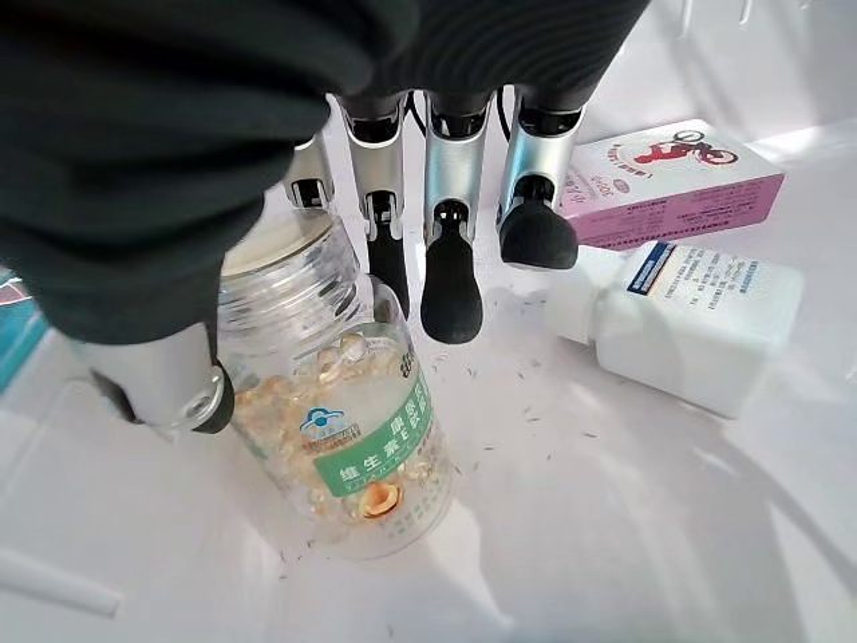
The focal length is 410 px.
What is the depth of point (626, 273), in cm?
14.0
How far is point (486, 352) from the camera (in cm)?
17.4
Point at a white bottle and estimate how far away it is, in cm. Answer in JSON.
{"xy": [686, 320], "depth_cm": 12.3}
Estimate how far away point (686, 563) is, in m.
0.111
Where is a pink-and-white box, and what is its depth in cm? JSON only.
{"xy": [671, 181], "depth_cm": 19.5}
